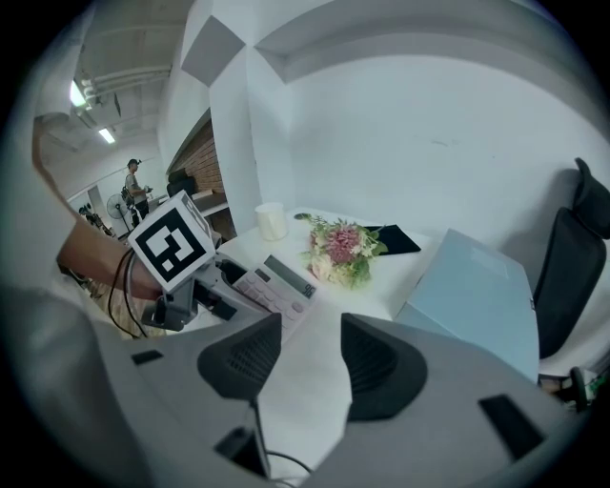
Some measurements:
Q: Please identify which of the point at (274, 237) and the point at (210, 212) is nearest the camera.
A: The point at (274, 237)
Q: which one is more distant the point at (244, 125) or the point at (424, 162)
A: The point at (244, 125)
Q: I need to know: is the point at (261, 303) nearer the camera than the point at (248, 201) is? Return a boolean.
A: True
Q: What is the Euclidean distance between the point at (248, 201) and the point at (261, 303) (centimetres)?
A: About 59.9 centimeters
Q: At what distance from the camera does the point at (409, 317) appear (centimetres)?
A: About 16.1 centimeters
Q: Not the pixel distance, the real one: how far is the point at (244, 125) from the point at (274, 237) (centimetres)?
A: About 47.4 centimeters
